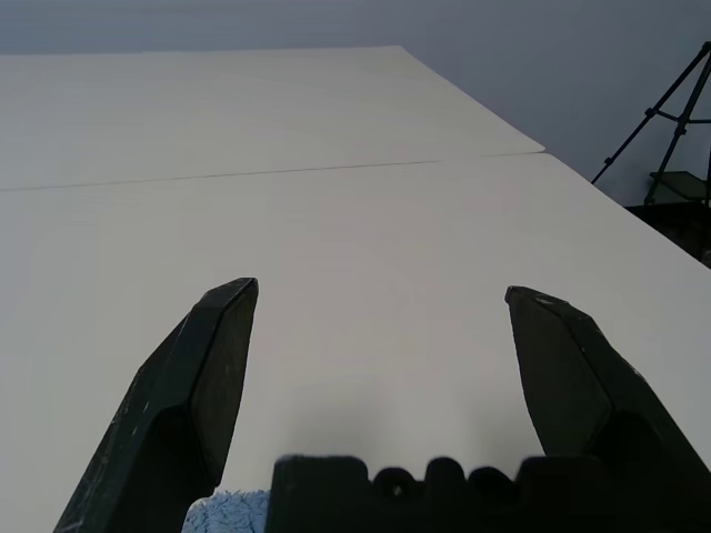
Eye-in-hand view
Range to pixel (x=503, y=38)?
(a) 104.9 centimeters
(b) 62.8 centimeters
a
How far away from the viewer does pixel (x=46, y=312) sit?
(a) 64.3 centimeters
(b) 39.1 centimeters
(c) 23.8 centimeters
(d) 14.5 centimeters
c
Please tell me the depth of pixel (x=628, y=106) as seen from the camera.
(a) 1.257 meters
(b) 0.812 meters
a
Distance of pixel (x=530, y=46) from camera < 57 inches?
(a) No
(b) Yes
b
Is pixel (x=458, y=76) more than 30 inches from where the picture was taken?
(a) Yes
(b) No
a
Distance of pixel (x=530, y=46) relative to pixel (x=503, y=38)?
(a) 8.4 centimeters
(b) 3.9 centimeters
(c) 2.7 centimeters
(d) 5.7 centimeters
a
